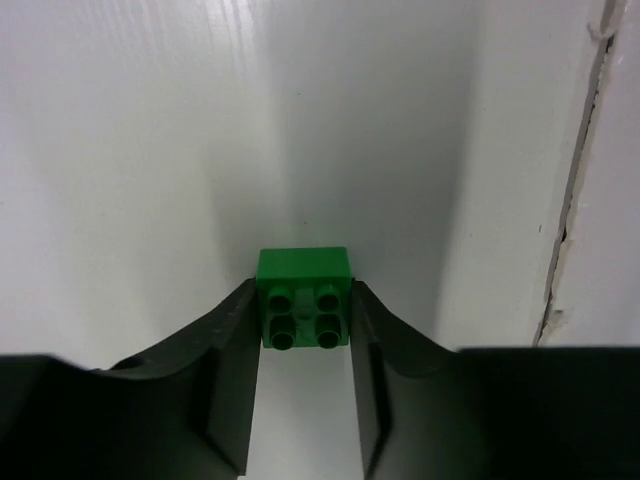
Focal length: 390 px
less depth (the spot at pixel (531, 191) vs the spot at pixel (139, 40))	the spot at pixel (139, 40)
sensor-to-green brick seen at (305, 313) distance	13.7 cm
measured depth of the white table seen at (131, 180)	12.9 cm
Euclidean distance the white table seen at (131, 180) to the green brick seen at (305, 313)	7.3 cm
